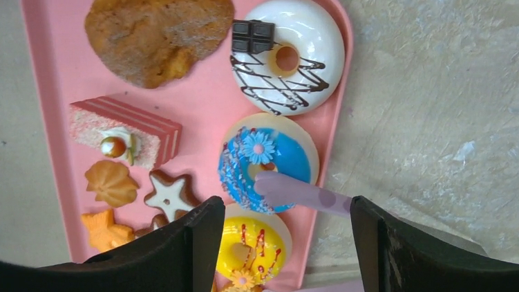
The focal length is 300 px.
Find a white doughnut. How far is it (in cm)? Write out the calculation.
Position in the image: (285, 93)
Opposite edges: (231, 57), (344, 57)
Span in the image = 344 - 231 = 113 px
Actual span: about 6.3 cm
Depth = focal length * actual span / span in the image = 300 * 6.3 / 113 = 16.7 cm
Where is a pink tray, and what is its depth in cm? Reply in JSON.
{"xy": [74, 77], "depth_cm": 22.2}
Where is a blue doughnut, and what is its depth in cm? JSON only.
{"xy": [283, 152], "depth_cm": 18.2}
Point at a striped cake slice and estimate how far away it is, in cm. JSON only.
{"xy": [100, 113], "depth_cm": 19.5}
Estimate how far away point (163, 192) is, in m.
0.24
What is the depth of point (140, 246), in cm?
8.4
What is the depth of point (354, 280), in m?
0.25
